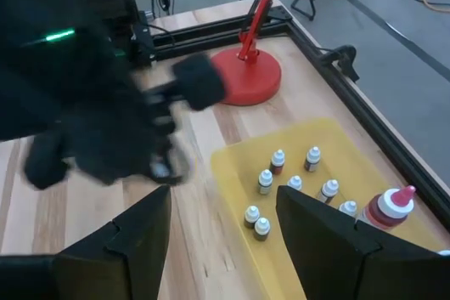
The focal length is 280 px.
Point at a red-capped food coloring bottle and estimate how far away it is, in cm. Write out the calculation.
Location: (390, 206)
Opposite edges: (381, 195), (397, 225)
Size in the image = √((397 − 381)² + (225 − 195)²) = 34 px
Real size ≈ 3.4 cm
Distance from the camera = focal length × real size ÷ size in the image = 280 × 3.4 ÷ 34 = 28.0 cm
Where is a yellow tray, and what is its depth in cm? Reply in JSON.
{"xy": [241, 160], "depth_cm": 43.4}
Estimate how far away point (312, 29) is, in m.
2.081
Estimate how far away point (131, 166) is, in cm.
18.2
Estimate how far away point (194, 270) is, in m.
0.345
